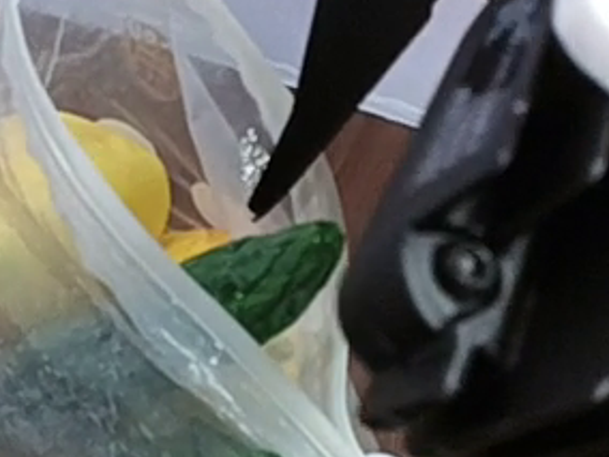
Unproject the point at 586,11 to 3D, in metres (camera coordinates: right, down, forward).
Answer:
(0.020, -0.015, 0.046)

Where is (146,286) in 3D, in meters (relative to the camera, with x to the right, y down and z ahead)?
(-0.027, 0.010, 0.121)

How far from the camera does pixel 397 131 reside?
0.484 m

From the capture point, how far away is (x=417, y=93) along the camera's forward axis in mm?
526

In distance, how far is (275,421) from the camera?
0.392 ft

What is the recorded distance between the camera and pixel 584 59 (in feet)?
0.157

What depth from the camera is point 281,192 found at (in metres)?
0.155

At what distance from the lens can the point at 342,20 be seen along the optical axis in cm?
12.1

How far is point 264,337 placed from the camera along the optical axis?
12.9 centimetres

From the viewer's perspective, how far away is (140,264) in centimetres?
12.2

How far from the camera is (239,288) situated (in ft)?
0.421
